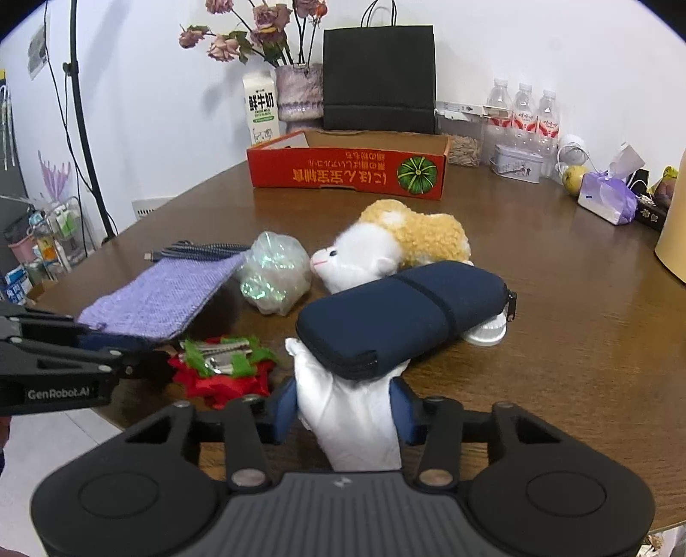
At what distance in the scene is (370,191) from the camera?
46.6 cm

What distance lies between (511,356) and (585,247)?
0.277 m

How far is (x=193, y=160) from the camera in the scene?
944 mm

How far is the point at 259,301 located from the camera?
0.233 m

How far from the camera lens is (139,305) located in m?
0.199

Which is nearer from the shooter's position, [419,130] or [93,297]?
[93,297]

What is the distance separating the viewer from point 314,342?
6.52 inches

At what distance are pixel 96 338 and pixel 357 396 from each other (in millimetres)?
171

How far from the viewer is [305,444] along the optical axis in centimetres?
16.4

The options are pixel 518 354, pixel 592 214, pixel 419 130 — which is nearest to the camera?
pixel 518 354

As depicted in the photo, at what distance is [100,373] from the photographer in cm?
11.8

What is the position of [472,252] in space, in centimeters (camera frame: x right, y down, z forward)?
(13.8, -6.1, 32.0)

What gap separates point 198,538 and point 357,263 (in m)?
0.207

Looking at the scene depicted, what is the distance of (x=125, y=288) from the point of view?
0.239 meters

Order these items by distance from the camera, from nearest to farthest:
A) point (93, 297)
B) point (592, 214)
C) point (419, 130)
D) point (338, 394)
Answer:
1. point (338, 394)
2. point (93, 297)
3. point (592, 214)
4. point (419, 130)

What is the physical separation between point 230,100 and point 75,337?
0.920 meters

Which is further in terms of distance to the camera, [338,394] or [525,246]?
[525,246]

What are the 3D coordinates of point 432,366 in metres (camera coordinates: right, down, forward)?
(0.059, 0.038, 0.204)

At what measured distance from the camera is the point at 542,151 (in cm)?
57.6

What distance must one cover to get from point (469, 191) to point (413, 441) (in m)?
0.497

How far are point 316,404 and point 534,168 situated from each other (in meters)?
0.685

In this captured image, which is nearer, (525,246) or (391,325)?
(391,325)

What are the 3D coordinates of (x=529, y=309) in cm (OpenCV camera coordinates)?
(16.2, 0.0, 24.5)
